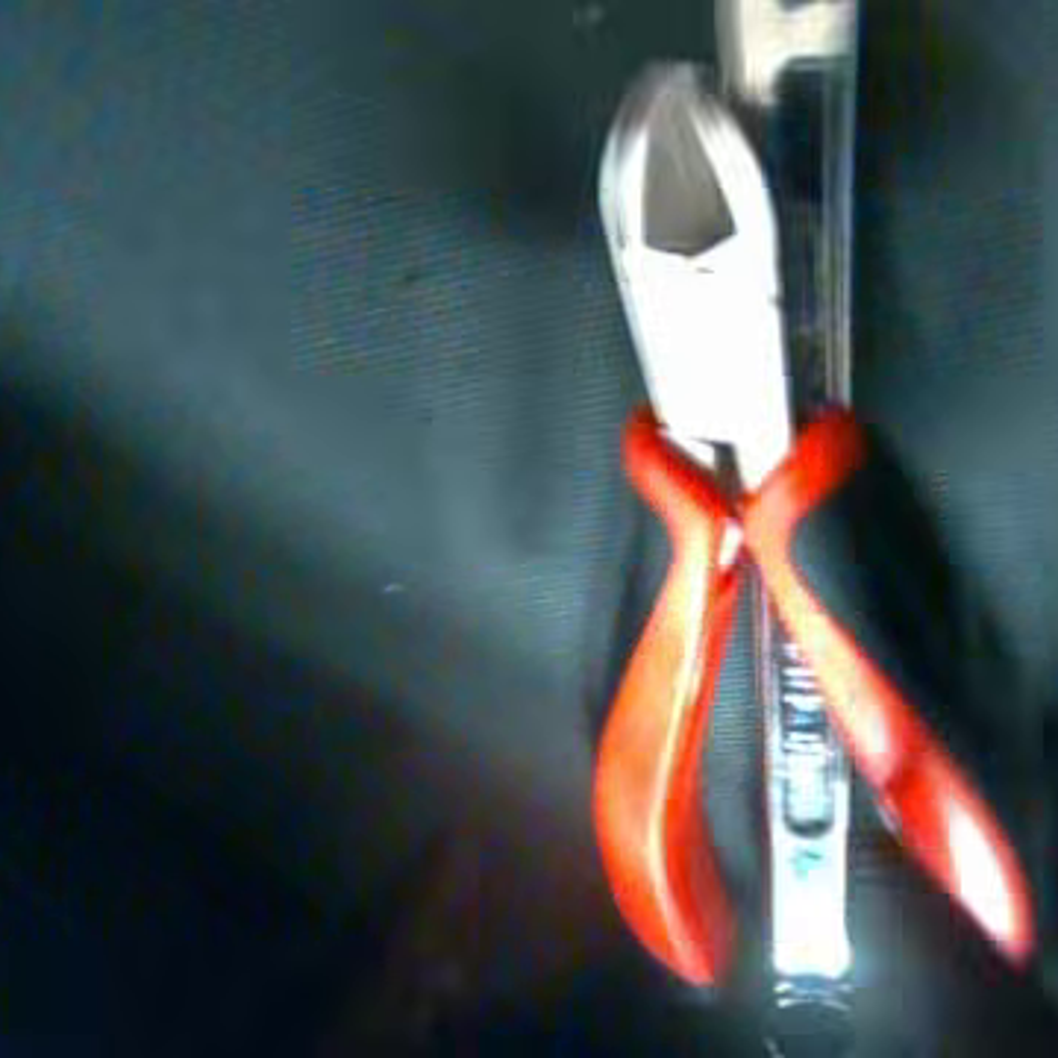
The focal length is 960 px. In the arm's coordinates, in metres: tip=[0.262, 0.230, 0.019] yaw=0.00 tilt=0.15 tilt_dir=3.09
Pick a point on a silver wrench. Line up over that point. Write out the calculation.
Silver wrench: at (821, 853)
Spot straight below the gripper: (680, 768)
Gap right in the image ≈ 0.018 m
Gap up in the image ≈ -0.017 m
Image right, in the arm's axes = (cos(yaw), sin(yaw)) = (cos(0.00), sin(0.00)) = (1.000, 0.000)
Image up, in the arm's axes = (-sin(yaw), cos(yaw)) = (0.000, 1.000)
Move = gap right × image right + gap up × image up = 0.018 × (1.000, 0.000) + (-0.017) × (0.000, 1.000) = (0.018, -0.017) m
New position = tip + move = (0.262, 0.230) + (0.018, -0.017) = (0.280, 0.213) m
Distance to move = √(0.018² + (-0.017)²) = 0.025 m
Lined up before moving (within 0.02 m)? 0.025 ≥ 0.02, so no
